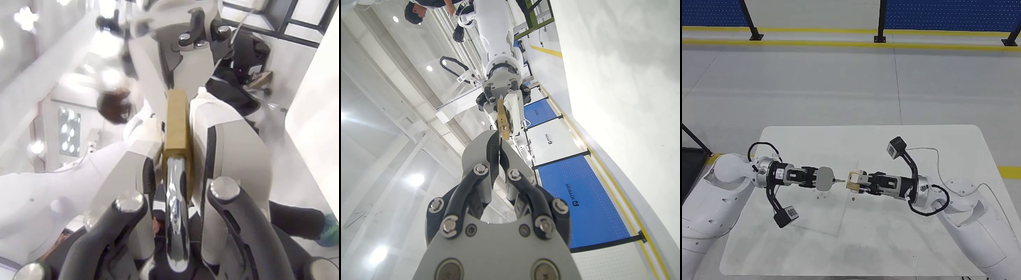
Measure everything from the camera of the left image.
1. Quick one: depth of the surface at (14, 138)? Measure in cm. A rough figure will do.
485 centimeters.
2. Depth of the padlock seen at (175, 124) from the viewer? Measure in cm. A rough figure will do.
12 centimeters.
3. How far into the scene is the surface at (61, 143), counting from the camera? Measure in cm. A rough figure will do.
597 centimeters.
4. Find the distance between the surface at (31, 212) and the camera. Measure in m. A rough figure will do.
0.44 meters.
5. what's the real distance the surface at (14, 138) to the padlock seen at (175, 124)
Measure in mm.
5400 millimeters.
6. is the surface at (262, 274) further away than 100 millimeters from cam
No.
